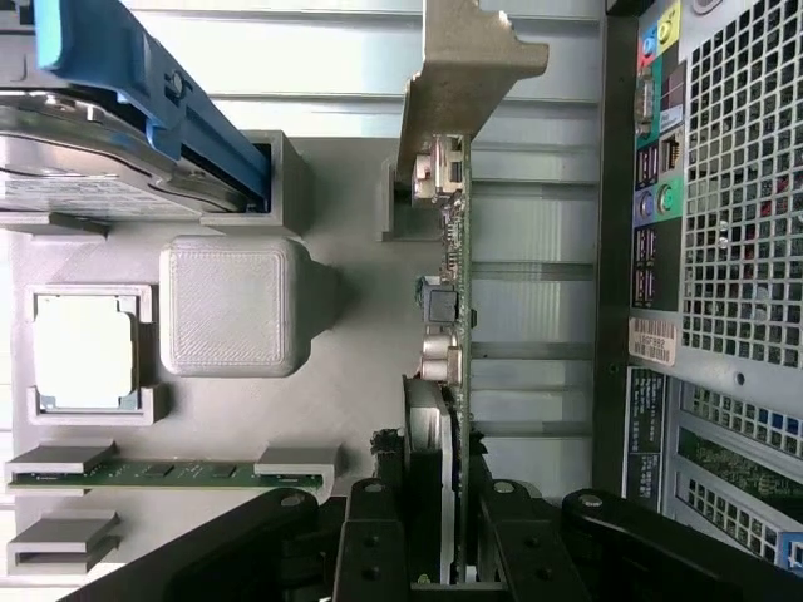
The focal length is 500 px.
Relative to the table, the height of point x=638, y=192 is 21 millimeters.
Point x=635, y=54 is 18 millimeters above the table.
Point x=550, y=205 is 0 millimeters above the table.
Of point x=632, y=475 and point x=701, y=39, point x=701, y=39 is higher.
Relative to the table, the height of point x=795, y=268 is 108 millimeters.
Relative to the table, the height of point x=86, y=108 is 143 millimeters.
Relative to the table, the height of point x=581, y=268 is 0 millimeters.
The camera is 240 millimeters above the table.
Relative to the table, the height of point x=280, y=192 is 41 millimeters.
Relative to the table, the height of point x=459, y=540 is 125 millimeters.
